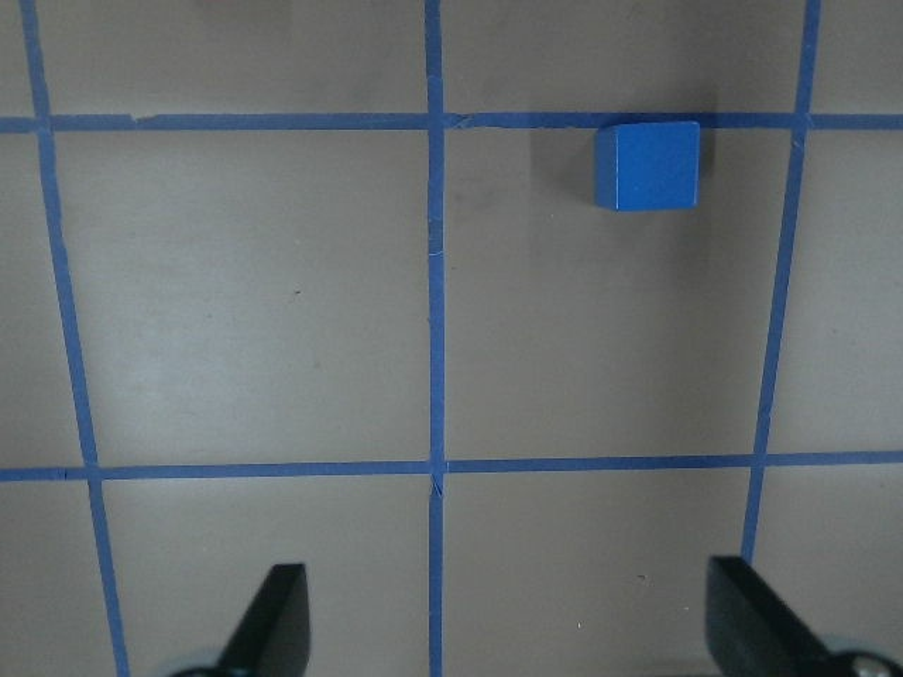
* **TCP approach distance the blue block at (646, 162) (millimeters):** 238
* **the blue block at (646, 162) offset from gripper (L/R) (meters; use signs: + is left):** -0.099
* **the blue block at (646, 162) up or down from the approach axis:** up
